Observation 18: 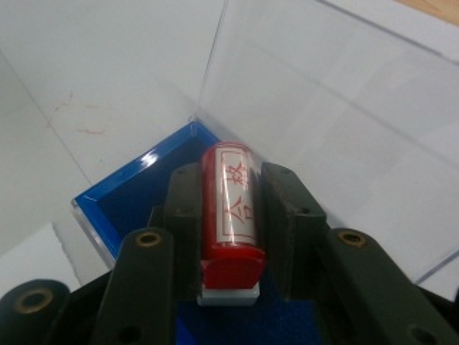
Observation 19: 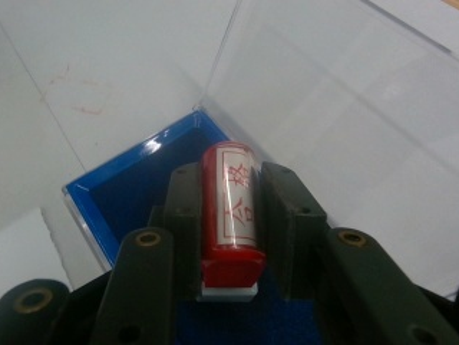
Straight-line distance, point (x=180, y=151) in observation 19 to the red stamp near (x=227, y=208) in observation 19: 3.2 inches.
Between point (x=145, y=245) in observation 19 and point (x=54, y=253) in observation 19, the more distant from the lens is point (x=54, y=253) in observation 19.
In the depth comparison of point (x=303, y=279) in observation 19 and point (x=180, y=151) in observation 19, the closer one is point (x=303, y=279) in observation 19.
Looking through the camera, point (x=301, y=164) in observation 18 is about 7.5 inches away.
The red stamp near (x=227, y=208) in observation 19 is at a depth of 3.5 inches.
